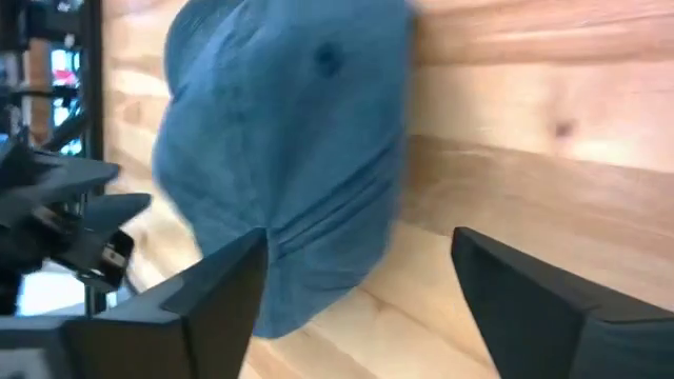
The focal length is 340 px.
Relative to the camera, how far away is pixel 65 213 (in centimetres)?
27.5

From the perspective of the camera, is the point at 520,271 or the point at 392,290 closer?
the point at 520,271

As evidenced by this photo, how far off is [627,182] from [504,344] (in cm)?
7.5

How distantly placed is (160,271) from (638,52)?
18.67 inches

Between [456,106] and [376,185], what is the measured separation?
0.168ft

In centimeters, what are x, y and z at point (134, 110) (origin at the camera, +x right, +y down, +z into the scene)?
(-26.8, -10.7, 45.3)

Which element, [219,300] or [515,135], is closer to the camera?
[219,300]

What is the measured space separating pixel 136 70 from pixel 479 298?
1.595 ft

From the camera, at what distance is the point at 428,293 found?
0.167 meters

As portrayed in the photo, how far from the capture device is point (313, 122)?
0.444 ft

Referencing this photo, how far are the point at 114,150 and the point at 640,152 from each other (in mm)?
621

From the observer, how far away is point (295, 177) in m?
0.139

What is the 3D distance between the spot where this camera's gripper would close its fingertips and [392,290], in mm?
82

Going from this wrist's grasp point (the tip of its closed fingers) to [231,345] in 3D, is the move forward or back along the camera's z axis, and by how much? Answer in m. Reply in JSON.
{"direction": "back", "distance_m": 0.031}

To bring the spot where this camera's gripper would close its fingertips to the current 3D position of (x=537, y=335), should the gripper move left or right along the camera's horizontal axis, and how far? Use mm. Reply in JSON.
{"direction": "right", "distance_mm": 31}

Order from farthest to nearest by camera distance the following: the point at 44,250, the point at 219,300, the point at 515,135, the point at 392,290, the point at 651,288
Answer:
the point at 44,250 > the point at 392,290 > the point at 515,135 > the point at 651,288 > the point at 219,300

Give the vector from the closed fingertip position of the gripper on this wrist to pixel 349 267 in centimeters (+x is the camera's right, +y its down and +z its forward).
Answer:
(-0.5, 1.6, 4.4)

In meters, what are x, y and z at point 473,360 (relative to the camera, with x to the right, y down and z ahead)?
(0.062, 0.077, 0.153)

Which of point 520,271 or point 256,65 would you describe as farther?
point 256,65

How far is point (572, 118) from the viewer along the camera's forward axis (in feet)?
0.396

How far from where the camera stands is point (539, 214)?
0.428 feet

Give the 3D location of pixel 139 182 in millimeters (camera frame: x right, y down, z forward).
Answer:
(-264, -10, 459)

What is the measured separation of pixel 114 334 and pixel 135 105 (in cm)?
48.7

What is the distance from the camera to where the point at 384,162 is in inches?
5.44

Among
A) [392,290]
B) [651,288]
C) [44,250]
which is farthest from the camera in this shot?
[44,250]

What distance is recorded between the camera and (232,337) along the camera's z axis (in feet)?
0.257

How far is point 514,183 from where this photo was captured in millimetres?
136
